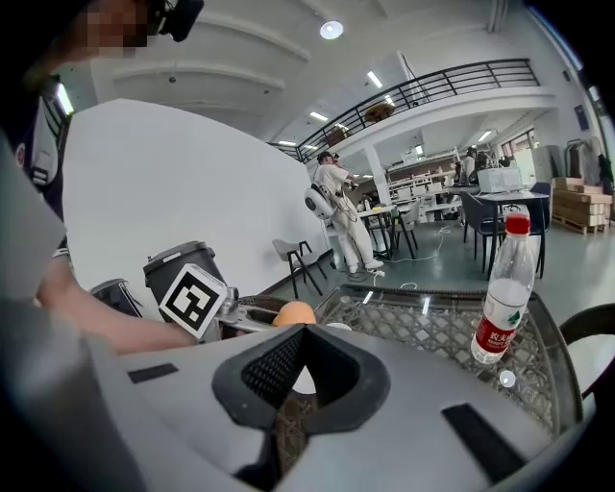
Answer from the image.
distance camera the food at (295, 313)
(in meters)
0.199
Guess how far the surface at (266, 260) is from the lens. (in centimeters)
198.6
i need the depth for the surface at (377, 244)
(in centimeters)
272.8
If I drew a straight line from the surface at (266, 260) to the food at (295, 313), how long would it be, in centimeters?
187.0
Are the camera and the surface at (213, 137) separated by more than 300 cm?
No.
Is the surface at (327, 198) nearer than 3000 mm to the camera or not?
Yes.
